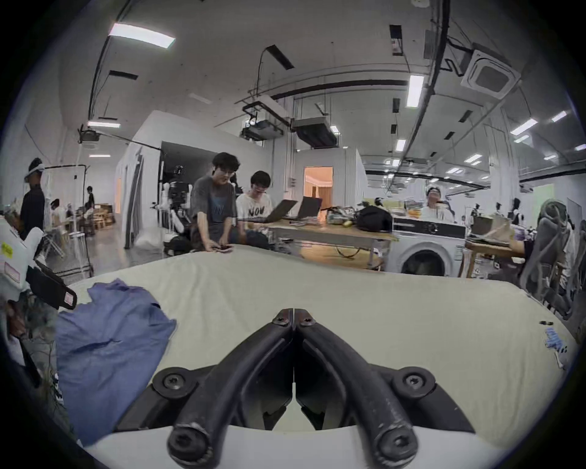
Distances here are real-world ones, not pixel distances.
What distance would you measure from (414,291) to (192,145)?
16.170ft

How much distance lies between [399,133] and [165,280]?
8.27 m

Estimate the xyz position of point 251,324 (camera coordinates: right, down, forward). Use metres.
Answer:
(-0.101, 0.220, 0.383)

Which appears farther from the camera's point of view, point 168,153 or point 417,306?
point 168,153

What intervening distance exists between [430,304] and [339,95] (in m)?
6.62

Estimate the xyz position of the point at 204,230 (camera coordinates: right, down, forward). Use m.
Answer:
(-0.603, -0.026, 1.086)

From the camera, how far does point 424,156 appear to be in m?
5.78

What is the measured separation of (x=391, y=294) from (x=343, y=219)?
2.603 ft

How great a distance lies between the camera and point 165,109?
2.82 metres

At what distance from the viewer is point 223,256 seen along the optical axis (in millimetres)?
893

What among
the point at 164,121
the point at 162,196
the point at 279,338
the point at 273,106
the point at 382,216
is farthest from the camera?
the point at 273,106

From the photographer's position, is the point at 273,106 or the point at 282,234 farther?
the point at 273,106

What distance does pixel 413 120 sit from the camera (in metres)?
4.84

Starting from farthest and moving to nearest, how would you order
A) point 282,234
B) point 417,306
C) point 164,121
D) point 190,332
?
1. point 164,121
2. point 282,234
3. point 417,306
4. point 190,332

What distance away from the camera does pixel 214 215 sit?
140.2cm

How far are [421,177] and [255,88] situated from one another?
735.8 centimetres

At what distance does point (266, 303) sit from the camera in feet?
1.59

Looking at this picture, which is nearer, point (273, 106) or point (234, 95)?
point (273, 106)

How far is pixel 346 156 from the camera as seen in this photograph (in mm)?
5579

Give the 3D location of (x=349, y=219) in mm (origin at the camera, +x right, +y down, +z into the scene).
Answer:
(433, -115, 1278)

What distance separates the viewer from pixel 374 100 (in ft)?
14.89

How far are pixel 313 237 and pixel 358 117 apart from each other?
7119 millimetres

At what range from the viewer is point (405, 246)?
101.5 cm
